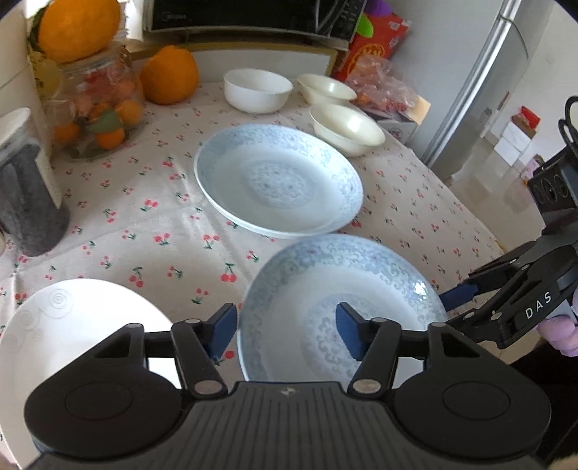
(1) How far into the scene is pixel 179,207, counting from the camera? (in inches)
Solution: The camera is 9.4 in from pixel 179,207.
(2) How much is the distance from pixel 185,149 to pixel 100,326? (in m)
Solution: Somewhere around 0.225 m.
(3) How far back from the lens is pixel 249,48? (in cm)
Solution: Roughly 43.4 cm.
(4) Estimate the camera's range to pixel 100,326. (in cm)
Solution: It's 15.1 cm away.
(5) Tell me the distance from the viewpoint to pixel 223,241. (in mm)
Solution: Maybe 229 mm.
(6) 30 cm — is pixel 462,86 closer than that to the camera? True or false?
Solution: false
